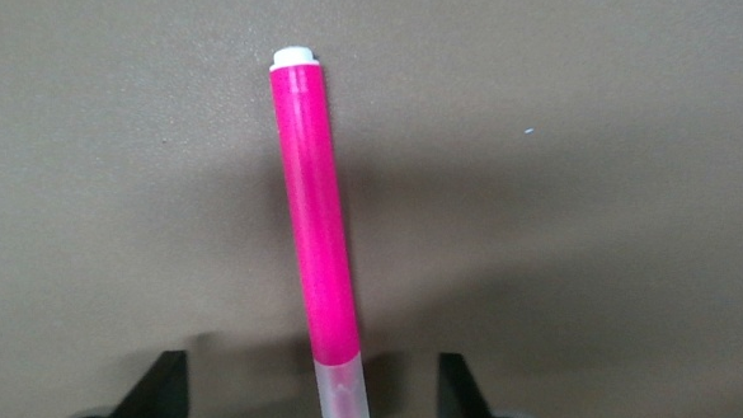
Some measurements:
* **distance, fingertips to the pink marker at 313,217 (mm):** 57
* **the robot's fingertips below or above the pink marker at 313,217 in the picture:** below
